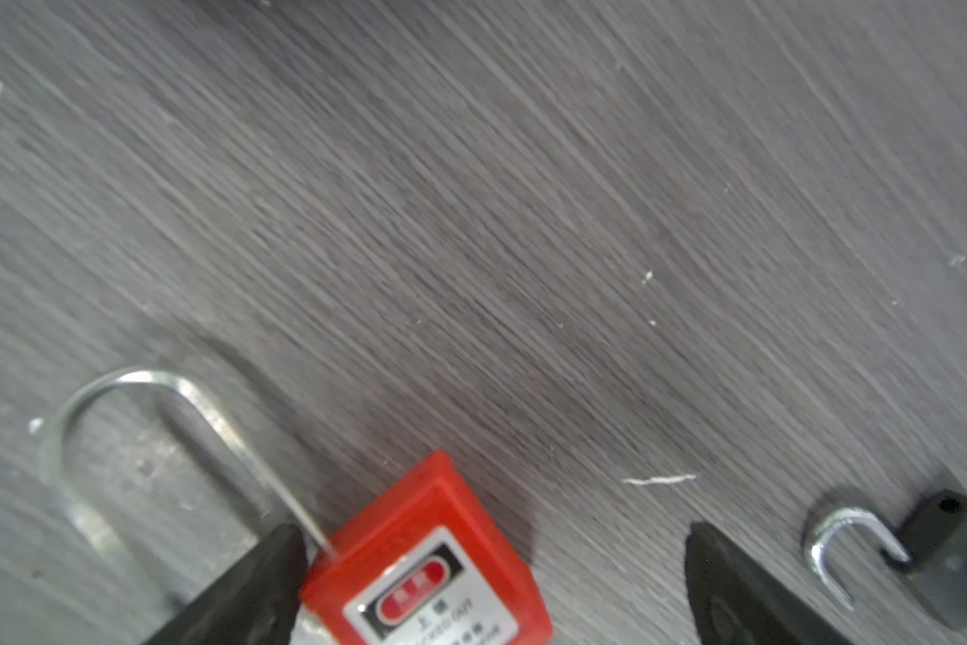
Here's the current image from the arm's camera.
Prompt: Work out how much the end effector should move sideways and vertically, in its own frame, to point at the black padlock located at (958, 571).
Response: Right: 149 mm; down: 36 mm.

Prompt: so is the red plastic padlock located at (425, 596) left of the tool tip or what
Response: Yes.

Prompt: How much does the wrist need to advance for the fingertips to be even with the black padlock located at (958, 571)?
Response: 17 mm.

